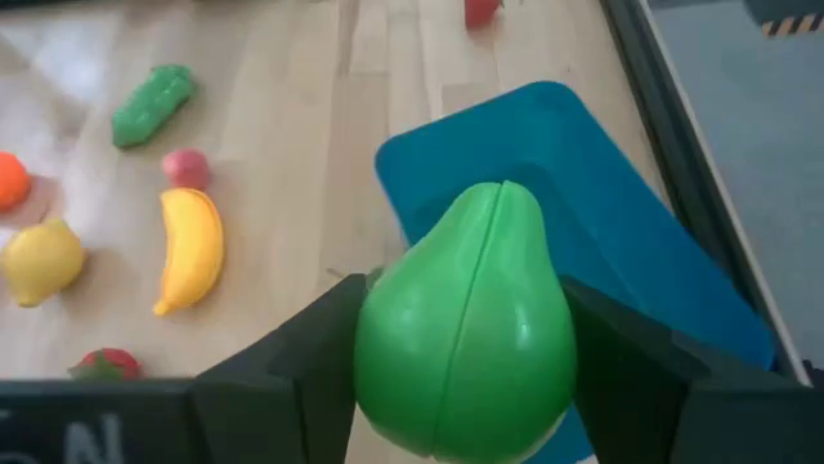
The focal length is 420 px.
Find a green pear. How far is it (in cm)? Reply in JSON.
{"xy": [468, 360], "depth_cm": 7.6}
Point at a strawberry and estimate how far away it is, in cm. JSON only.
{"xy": [107, 365], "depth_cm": 25.0}
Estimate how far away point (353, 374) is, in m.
0.087
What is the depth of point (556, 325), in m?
0.082
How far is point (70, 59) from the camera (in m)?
0.420
